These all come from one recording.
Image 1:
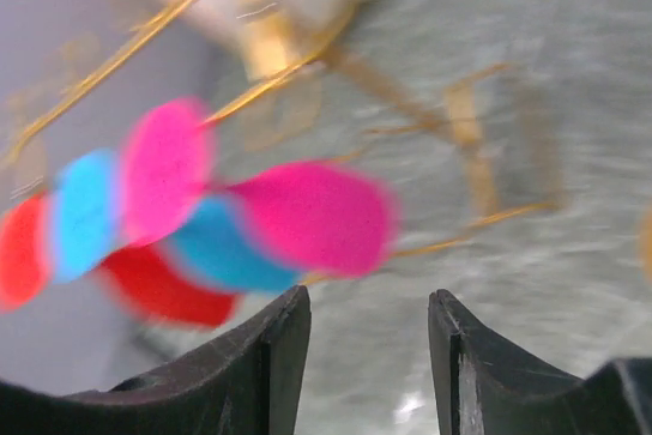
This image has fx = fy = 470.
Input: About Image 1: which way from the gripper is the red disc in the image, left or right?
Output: left
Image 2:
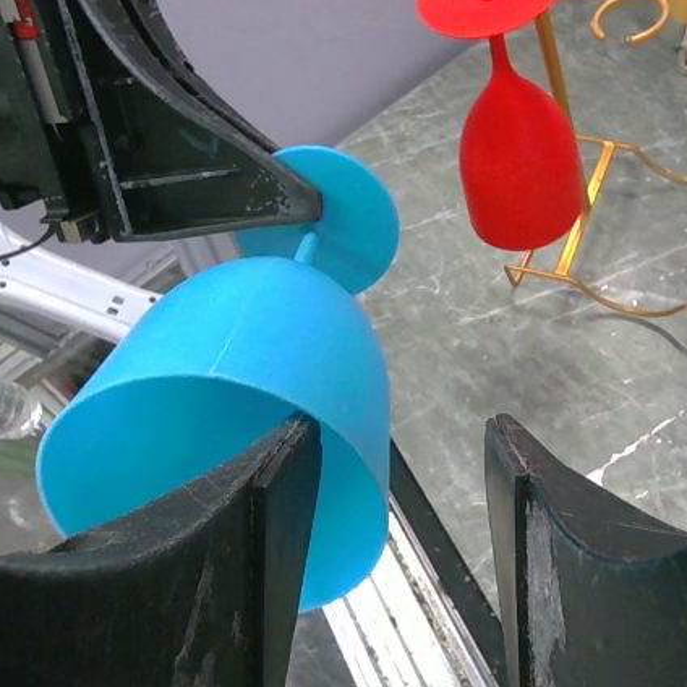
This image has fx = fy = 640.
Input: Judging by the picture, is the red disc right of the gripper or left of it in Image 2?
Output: right
